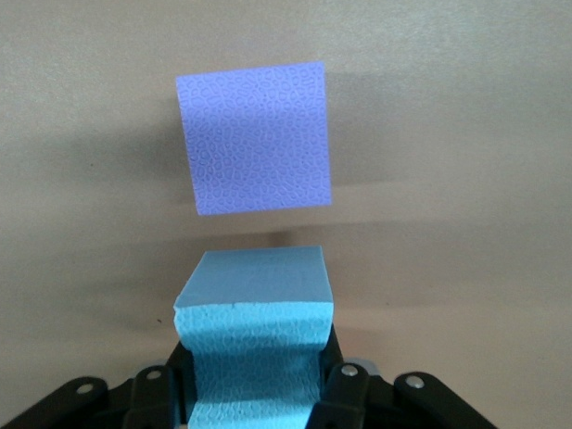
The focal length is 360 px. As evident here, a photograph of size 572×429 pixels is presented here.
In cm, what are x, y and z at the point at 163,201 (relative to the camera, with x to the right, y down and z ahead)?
(-7.7, -0.8, 22.6)

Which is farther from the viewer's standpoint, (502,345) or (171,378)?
(502,345)

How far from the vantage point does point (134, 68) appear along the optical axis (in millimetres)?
200

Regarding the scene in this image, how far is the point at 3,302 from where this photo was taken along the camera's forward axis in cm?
25.1

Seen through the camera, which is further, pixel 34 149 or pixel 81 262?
pixel 81 262

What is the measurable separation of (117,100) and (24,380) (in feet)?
0.749

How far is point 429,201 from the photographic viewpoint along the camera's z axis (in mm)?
222

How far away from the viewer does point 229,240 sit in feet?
0.767

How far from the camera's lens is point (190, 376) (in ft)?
0.427

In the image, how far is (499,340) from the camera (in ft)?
0.834

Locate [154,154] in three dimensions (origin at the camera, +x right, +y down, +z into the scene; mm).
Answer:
(-80, -36, 216)

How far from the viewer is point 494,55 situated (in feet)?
0.637

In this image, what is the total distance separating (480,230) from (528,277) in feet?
0.165

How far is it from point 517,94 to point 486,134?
2.7 centimetres

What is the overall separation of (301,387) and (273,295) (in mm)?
38

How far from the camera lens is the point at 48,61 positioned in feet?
0.655

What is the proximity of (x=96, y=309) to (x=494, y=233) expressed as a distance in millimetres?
274

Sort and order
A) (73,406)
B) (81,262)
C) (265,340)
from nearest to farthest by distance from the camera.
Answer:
(73,406)
(265,340)
(81,262)

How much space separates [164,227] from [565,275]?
0.871 feet

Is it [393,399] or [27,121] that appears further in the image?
[27,121]

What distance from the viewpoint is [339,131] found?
21.0 centimetres

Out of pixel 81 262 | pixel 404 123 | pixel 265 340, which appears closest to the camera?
pixel 265 340

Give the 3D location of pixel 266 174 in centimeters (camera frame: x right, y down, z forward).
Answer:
(-0.9, -1.7, 15.7)
